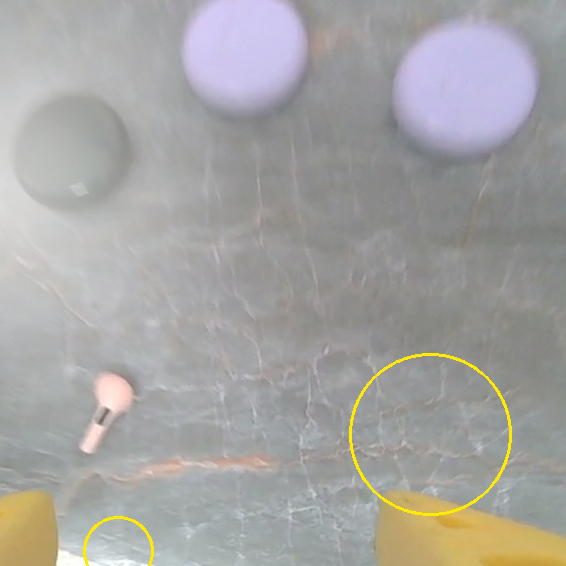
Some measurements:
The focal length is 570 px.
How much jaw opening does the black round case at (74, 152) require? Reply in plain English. About 4.7 cm, judging by the image.
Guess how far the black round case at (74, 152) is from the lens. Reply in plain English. The black round case at (74, 152) sits about 22.0 cm away.
